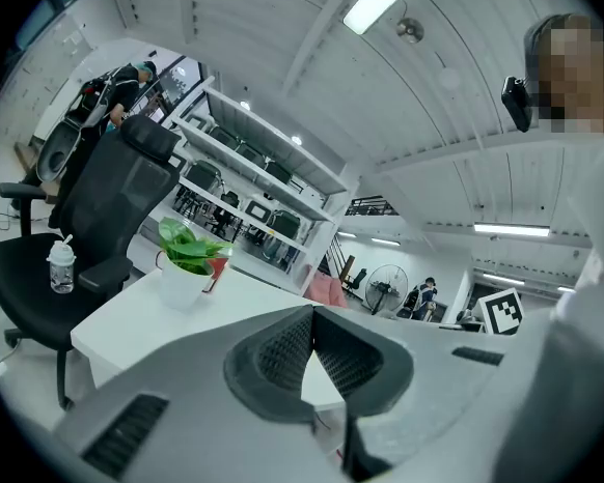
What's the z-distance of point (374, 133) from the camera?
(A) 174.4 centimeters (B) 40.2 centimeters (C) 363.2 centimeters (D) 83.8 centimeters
A

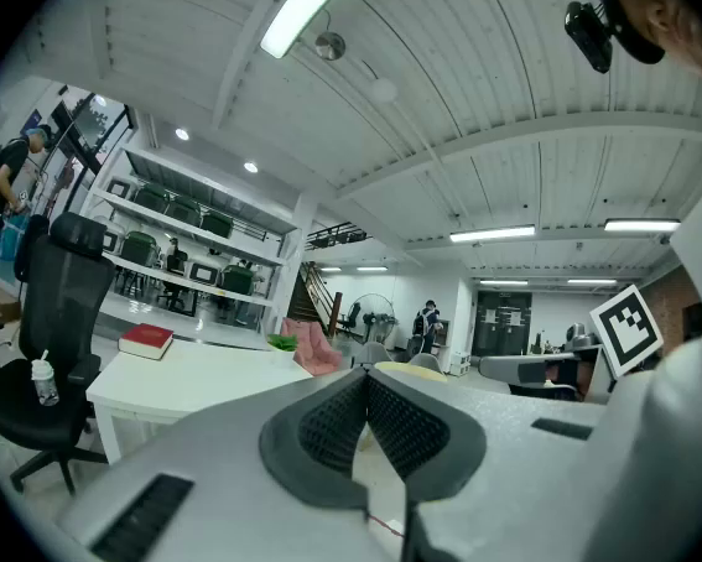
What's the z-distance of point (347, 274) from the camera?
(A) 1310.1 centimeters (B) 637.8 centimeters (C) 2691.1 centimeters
B

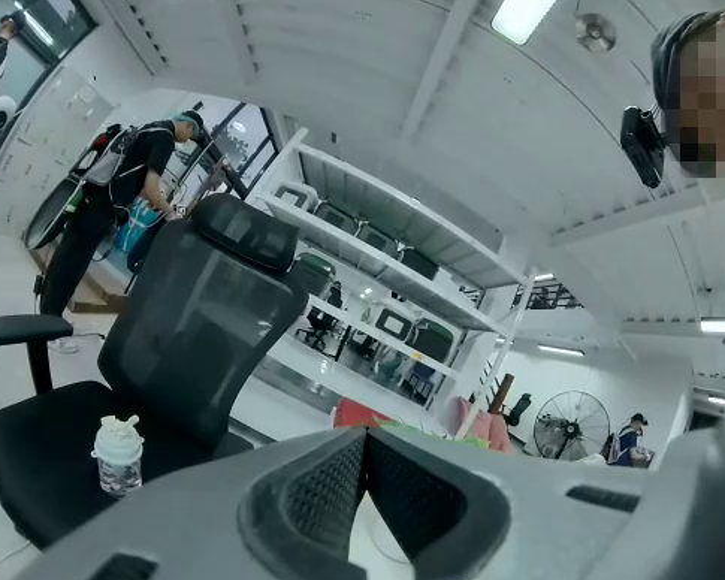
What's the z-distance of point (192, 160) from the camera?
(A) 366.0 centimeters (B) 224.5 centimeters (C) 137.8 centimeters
A

